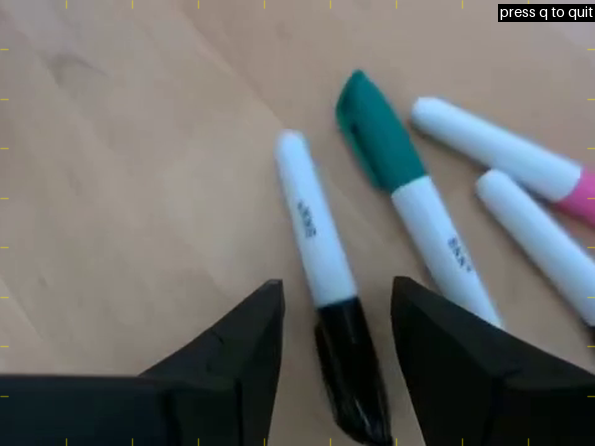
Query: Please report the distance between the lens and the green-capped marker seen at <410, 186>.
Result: 11.6 cm.
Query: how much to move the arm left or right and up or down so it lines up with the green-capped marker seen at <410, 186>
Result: Right by 2.3 cm, up by 2.5 cm.
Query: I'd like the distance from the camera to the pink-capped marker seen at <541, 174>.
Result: 12.1 cm.
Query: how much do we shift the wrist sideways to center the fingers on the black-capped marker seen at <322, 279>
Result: Left by 0.3 cm.
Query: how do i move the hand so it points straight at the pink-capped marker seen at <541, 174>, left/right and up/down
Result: Right by 6.4 cm, up by 2.8 cm.
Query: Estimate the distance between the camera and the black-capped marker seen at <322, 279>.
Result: 11.1 cm.
